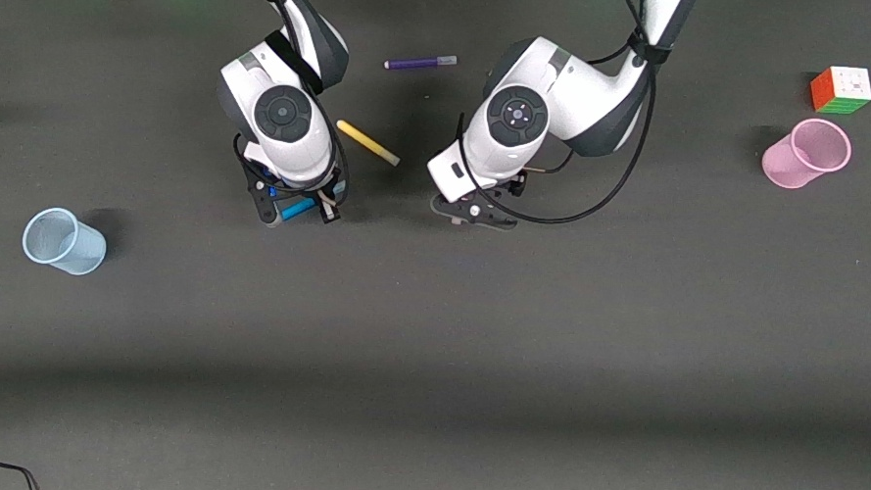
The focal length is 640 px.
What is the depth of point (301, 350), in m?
1.012
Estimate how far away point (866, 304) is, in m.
0.991
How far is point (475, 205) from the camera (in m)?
0.879
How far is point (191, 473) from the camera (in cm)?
95.4
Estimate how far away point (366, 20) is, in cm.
120.9
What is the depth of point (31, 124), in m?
1.170
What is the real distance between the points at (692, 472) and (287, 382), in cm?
60.9
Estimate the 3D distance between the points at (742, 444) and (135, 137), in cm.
109.1
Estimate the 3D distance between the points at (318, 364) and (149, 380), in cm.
26.7
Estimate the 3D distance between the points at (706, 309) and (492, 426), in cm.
38.6
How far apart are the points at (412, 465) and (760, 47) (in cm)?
94.7
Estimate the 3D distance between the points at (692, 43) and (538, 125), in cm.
63.6
